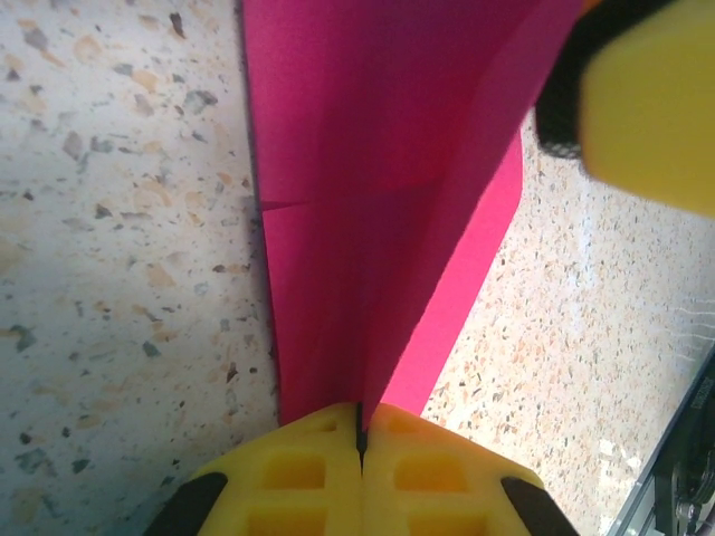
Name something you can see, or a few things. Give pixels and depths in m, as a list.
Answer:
- paper [369, 168]: 0.098 m

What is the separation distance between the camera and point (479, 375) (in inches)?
5.33

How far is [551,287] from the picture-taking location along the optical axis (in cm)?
16.3

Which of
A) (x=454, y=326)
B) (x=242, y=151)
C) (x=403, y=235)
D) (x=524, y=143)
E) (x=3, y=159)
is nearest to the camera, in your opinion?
(x=3, y=159)

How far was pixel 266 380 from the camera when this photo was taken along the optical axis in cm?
8.5

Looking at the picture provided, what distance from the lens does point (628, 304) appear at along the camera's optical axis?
0.725 feet

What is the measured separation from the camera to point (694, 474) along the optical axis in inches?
11.86

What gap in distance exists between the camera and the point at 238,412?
0.082m

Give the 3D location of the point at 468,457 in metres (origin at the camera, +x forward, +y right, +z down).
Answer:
(0.068, 0.017, 0.030)

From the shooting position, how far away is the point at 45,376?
62mm

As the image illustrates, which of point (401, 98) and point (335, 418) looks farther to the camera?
point (401, 98)

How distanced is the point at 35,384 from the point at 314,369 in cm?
4.8

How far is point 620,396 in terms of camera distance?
0.734 ft

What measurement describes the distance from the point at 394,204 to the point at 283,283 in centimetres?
3.3

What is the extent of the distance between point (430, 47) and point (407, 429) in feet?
0.289

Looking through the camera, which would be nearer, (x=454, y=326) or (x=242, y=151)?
(x=242, y=151)

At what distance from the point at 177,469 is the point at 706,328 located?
16.34 inches

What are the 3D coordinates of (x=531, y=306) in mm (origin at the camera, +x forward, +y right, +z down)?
(154, 62, 14)
